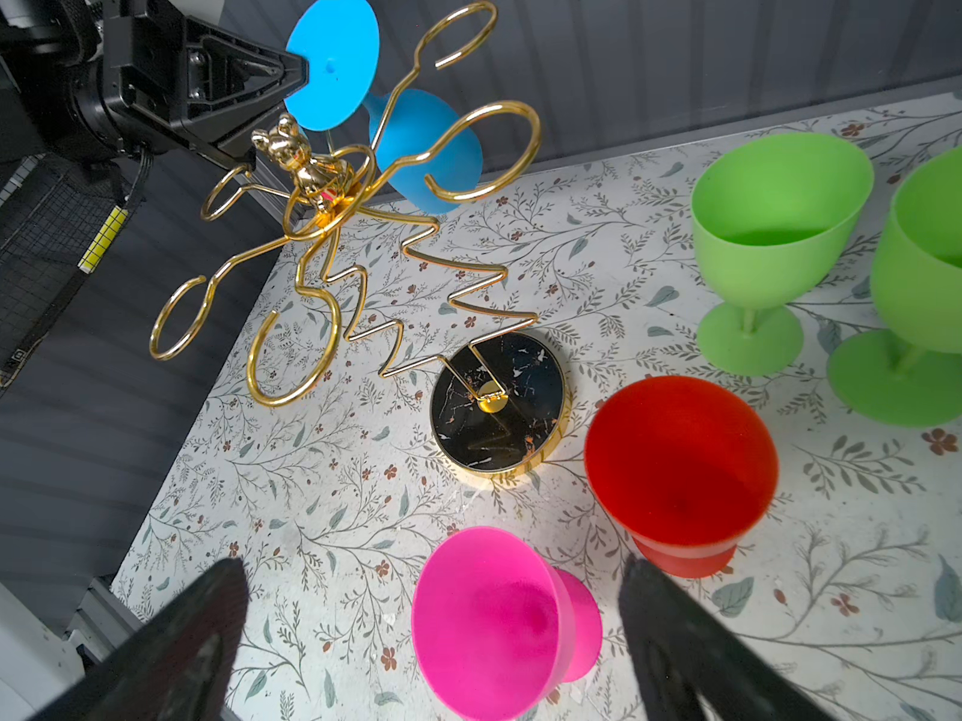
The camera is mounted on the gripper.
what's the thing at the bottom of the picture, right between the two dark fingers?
a pink plastic cup
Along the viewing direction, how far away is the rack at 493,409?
42.8 cm
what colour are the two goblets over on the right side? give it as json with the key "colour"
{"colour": "light green"}
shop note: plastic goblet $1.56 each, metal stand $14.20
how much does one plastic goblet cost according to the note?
one plastic goblet costs $1.56.
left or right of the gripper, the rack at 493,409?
right
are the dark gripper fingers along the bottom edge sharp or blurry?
they're blurry and out of focus.
